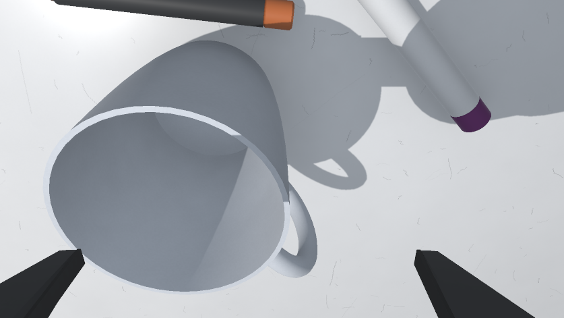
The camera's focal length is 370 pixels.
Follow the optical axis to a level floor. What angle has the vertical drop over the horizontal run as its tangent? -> About 58°.
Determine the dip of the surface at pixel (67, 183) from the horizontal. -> About 90°.
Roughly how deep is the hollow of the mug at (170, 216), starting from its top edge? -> About 0.09 metres.
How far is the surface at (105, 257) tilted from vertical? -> About 0°.
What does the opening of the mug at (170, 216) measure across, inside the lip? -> About 0.08 metres.
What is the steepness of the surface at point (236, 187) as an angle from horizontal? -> About 85°.
